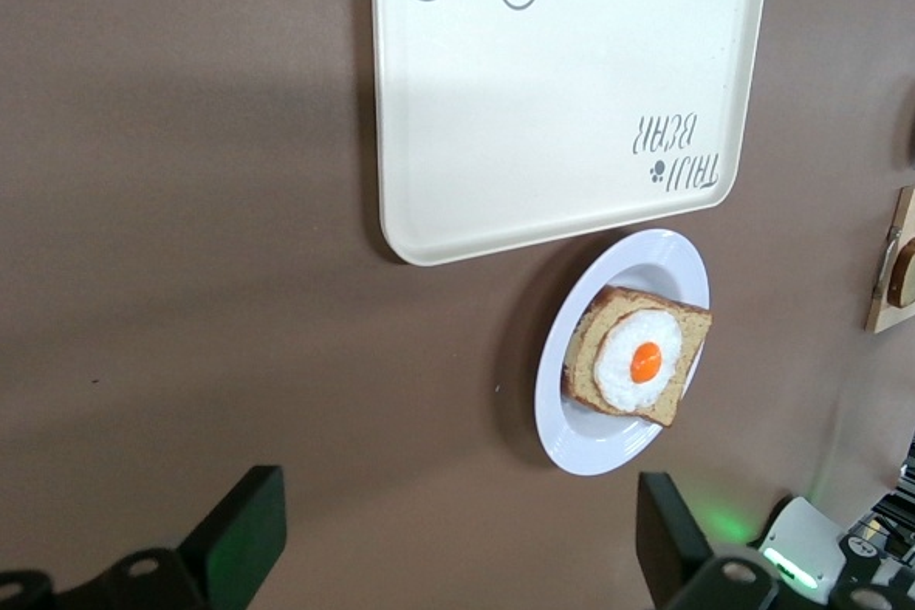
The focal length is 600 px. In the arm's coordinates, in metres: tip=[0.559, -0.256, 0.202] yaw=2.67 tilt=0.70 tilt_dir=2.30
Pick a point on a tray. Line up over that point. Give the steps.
Tray: pixel (565, 44)
Where the gripper would land: (238, 300)
Error right in the picture ≈ 0.234 m
Error up in the picture ≈ 0.129 m
Picture right, in the arm's axes = (cos(yaw), sin(yaw)) = (cos(2.67), sin(2.67)) = (-0.891, 0.454)
Picture up, in the arm's axes = (-sin(yaw), cos(yaw)) = (-0.454, -0.891)
Move = error right × picture right + error up × picture up = 0.234 × (-0.891, 0.454) + 0.129 × (-0.454, -0.891) = (-0.267, -0.009) m
Goal = tip + move = (0.559, -0.256) + (-0.267, -0.009) = (0.292, -0.265) m
Distance to move = √((-0.267)² + (-0.009)²) = 0.267 m
Lined up already (within 0.02 m)? 0.267 ≥ 0.02, so no
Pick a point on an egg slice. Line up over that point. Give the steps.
Egg slice: pixel (638, 355)
Where the gripper would land: (238, 300)
Error right in the picture ≈ 0.291 m
Error up in the picture ≈ -0.113 m
Picture right, in the arm's axes = (cos(yaw), sin(yaw)) = (cos(2.67), sin(2.67)) = (-0.891, 0.454)
Picture up, in the arm's axes = (-sin(yaw), cos(yaw)) = (-0.454, -0.891)
Move = error right × picture right + error up × picture up = 0.291 × (-0.891, 0.454) + (-0.113) × (-0.454, -0.891) = (-0.208, 0.233) m
Goal = tip + move = (0.559, -0.256) + (-0.208, 0.233) = (0.351, -0.023) m
Distance to move = √((-0.208)² + 0.233²) = 0.312 m
Lined up already (within 0.02 m)? 0.312 ≥ 0.02, so no
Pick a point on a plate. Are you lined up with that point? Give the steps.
Plate: pixel (590, 443)
Where the gripper would land: (238, 300)
Error right in the picture ≈ 0.255 m
Error up in the picture ≈ -0.191 m
Picture right, in the arm's axes = (cos(yaw), sin(yaw)) = (cos(2.67), sin(2.67)) = (-0.891, 0.454)
Picture up, in the arm's axes = (-sin(yaw), cos(yaw)) = (-0.454, -0.891)
Move = error right × picture right + error up × picture up = 0.255 × (-0.891, 0.454) + (-0.191) × (-0.454, -0.891) = (-0.140, 0.286) m
Goal = tip + move = (0.559, -0.256) + (-0.140, 0.286) = (0.419, 0.030) m
Distance to move = √((-0.140)² + 0.286²) = 0.318 m
Lined up (within 0.02 m)? 0.318 ≥ 0.02, so no
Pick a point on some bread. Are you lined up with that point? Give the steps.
Bread: pixel (613, 304)
Where the gripper would land: (238, 300)
Error right in the picture ≈ 0.273 m
Error up in the picture ≈ -0.067 m
Picture right, in the arm's axes = (cos(yaw), sin(yaw)) = (cos(2.67), sin(2.67)) = (-0.891, 0.454)
Picture up, in the arm's axes = (-sin(yaw), cos(yaw)) = (-0.454, -0.891)
Move = error right × picture right + error up × picture up = 0.273 × (-0.891, 0.454) + (-0.067) × (-0.454, -0.891) = (-0.213, 0.184) m
Goal = tip + move = (0.559, -0.256) + (-0.213, 0.184) = (0.346, -0.072) m
Distance to move = √((-0.213)² + 0.184²) = 0.281 m
Lined up (within 0.02 m)? 0.281 ≥ 0.02, so no
